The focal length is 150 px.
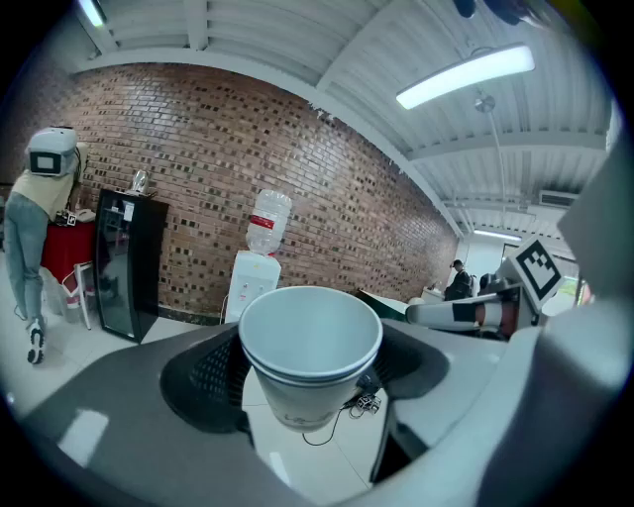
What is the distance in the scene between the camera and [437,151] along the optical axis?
1514 millimetres

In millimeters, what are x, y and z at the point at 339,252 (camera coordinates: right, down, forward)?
(257, -15, 1638)

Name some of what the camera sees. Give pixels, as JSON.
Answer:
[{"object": "white paper cup", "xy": [309, 341]}]

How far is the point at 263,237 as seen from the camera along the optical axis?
92.0 cm

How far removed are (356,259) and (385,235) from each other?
0.59 m

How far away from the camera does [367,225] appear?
1738 millimetres

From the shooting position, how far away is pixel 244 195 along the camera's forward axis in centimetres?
112.9

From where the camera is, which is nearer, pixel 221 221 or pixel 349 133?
pixel 221 221

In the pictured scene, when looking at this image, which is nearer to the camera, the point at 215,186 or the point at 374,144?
the point at 215,186

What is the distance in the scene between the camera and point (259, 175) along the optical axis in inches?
45.06

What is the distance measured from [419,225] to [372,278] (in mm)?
1343

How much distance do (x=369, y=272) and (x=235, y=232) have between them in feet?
5.35

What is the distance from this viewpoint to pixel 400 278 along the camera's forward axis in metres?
2.29

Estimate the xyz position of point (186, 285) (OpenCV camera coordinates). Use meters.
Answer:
(-1.126, 0.282, 1.052)

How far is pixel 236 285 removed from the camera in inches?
34.02

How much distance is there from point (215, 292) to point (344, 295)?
1453mm

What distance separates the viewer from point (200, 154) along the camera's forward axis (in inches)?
35.43

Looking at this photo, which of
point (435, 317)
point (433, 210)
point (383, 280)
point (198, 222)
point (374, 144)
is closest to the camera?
point (435, 317)
